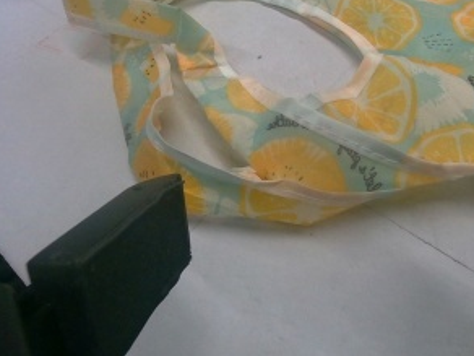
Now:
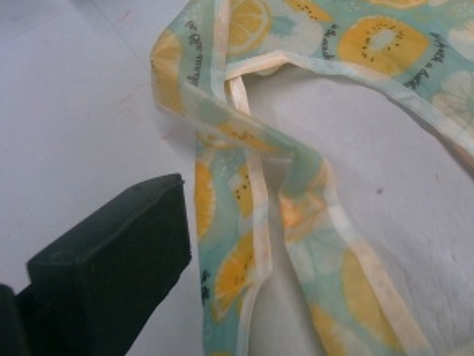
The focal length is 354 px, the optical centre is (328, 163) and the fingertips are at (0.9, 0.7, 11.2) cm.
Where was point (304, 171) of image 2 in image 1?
[191, 31]
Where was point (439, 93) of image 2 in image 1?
out of view
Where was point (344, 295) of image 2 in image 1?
[229, 97]
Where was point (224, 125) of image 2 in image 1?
[126, 13]
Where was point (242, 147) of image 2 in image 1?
[147, 39]
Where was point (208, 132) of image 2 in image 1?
[117, 32]
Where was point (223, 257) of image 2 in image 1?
[139, 110]
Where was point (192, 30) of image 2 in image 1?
out of view
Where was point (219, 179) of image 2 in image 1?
[132, 68]
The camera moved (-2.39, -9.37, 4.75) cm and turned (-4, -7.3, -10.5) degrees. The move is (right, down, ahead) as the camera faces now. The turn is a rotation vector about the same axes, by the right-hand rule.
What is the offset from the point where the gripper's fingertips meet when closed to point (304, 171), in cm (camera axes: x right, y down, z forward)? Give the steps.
Same point in image 1: (191, 31)
Lens distortion: small
Corrected for the turn = (191, 31) rotated by (4, 7.3, 10.5) degrees = (265, -11)
Disparity in y = -11 - 171 = -182 px
Pixels from centre = -11 - 163 = -174 px
Depth = (focal length × move down - pixels from centre × move ahead) / disparity = (354 × (-9.37) - (-174) × 4.75) / (-182) = (-3316.98 - (-826.5)) / (-182) = -2490.48 / (-182) = 13.7 cm
Right of the camera = (x - centre x) × depth / focal length = (304 - 328) × 13.7 / 354 = -0.9 cm
Down from the camera = (y - centre y) × depth / focal length = (171 - 163) × 13.7 / 354 = 0.3 cm
From the fingertips = (right, down, depth) - fingertips = (-0.9, 0.3, 13.7) - (0.9, 0.7, 11.2) = (-1.8, -0.4, 2.5) cm
Would closing now pinch that exact spot? no
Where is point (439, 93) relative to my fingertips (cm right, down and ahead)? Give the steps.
Same point in image 1: out of view, so can't triangulate
Estimated depth ≈ 17.0 cm
Right of the camera = (x - centre x) × depth / focal length = (439 - 328) × 17.0 / 354 = 5.3 cm
Down from the camera = (y - centre y) × depth / focal length = (93 - 163) × 17.0 / 354 = -3.4 cm
From the fingertips = (right, down, depth) - fingertips = (5.3, -3.4, 17.0) - (0.9, 0.7, 11.2) = (4.4, -4.1, 5.8) cm
Would closing now pinch that exact spot? no
